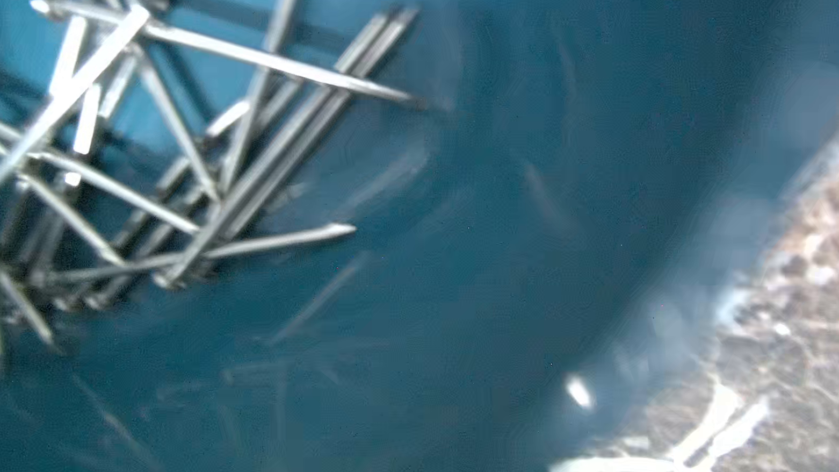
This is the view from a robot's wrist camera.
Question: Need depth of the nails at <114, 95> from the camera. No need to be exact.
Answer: about 8 cm

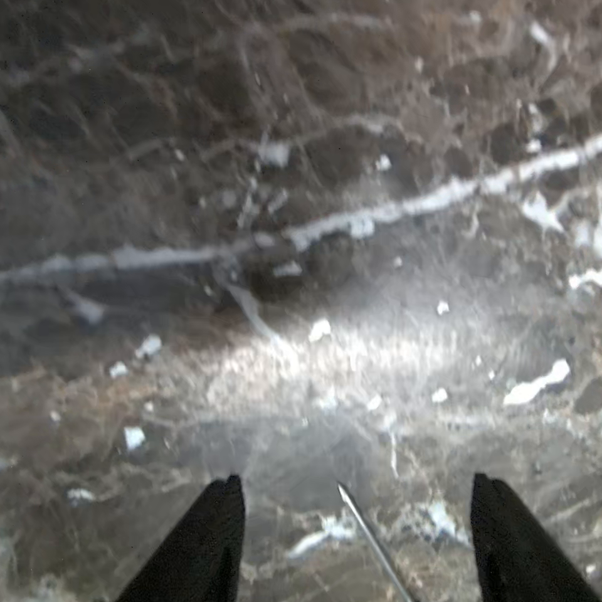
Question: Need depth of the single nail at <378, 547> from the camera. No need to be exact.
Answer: about 17 cm

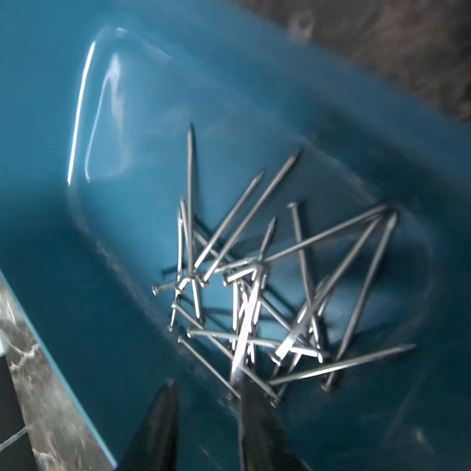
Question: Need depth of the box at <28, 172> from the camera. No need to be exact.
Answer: about 19 cm

